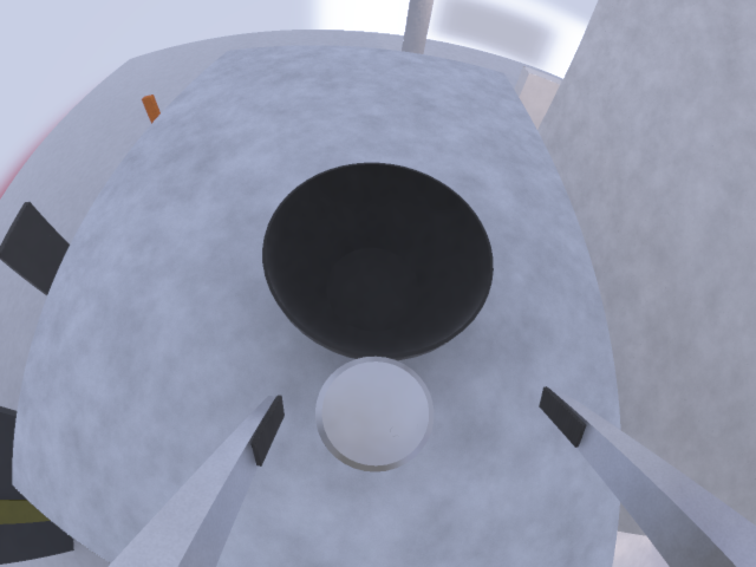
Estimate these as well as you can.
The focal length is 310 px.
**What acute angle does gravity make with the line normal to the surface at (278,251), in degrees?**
around 74 degrees

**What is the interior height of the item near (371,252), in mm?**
around 83 mm

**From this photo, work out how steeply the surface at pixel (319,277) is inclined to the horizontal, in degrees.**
around 44 degrees

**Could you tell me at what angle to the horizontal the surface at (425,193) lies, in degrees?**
around 78 degrees

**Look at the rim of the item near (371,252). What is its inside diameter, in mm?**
around 186 mm

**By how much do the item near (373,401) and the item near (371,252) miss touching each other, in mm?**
around 6 mm

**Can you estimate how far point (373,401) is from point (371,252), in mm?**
around 205 mm

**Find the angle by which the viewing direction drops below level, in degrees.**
around 62 degrees

